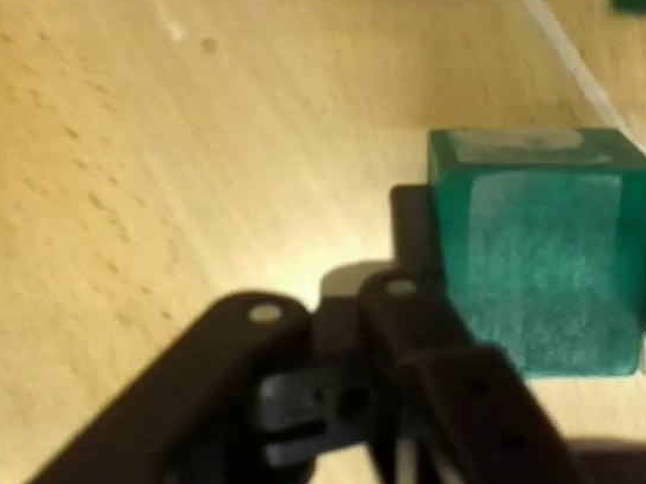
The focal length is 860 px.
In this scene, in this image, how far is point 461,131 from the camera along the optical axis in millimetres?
166

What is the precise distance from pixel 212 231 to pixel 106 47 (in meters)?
0.048

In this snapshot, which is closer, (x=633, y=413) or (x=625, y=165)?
(x=625, y=165)

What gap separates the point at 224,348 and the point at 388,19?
0.096 m

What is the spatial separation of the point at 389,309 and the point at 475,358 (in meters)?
0.021

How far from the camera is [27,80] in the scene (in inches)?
7.92

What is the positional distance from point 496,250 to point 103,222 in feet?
0.347

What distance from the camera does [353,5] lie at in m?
0.181

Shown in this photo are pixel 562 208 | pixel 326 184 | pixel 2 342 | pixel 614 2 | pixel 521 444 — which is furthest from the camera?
pixel 2 342

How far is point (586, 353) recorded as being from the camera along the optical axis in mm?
149

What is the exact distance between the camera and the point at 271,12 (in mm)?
185

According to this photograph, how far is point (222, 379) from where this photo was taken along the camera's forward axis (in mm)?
105

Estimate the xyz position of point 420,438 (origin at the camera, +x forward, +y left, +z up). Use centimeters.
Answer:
(9.2, -1.0, -2.1)

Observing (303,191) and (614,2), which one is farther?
(303,191)

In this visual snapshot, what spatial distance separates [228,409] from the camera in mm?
103

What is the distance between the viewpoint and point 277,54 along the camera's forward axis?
0.188 m

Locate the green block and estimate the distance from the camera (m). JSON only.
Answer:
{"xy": [557, 278], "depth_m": 0.146}

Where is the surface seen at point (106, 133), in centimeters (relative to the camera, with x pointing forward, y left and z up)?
(20.3, 5.0, 2.5)
